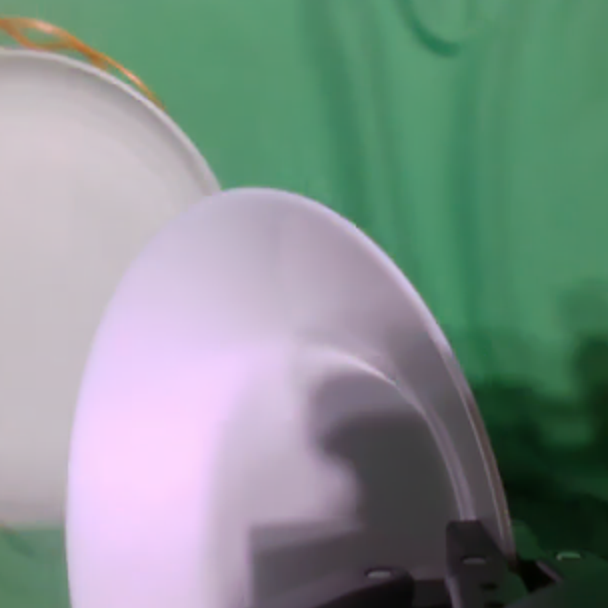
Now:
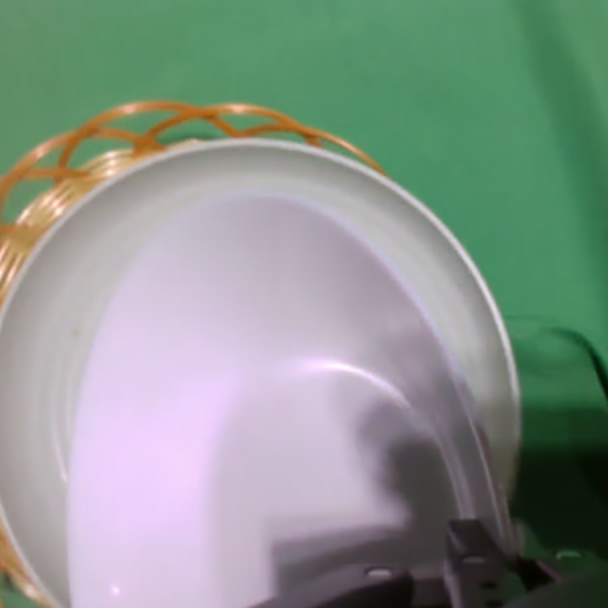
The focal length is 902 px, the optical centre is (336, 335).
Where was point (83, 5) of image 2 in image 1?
out of view
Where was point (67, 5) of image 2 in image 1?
out of view
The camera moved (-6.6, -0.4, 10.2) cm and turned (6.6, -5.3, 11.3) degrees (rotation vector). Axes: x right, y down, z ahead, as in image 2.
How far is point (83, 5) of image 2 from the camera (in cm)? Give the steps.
Same point in image 1: out of view, so can't triangulate
Depth: about 35.1 cm
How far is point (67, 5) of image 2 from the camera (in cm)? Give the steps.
Same point in image 1: out of view, so can't triangulate
Depth: about 35.1 cm
